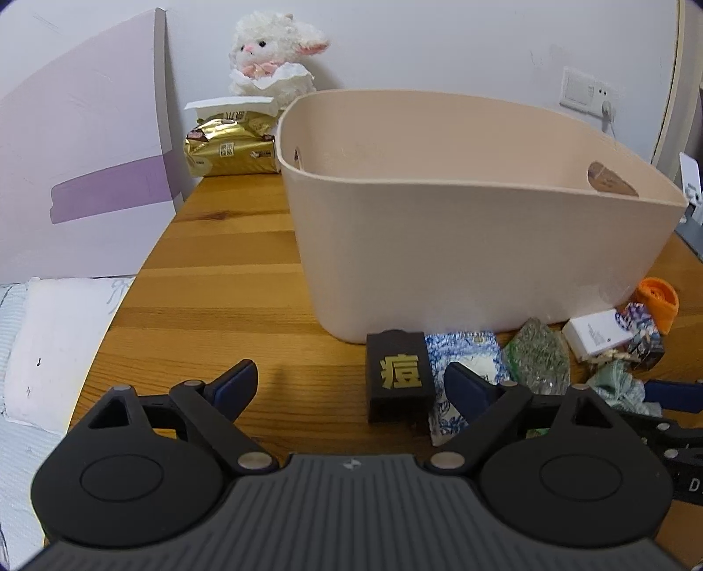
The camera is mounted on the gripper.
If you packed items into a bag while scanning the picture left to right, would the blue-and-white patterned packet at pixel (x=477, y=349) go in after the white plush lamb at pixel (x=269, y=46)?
yes
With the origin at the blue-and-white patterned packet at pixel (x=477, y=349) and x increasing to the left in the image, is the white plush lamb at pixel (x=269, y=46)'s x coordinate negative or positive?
positive
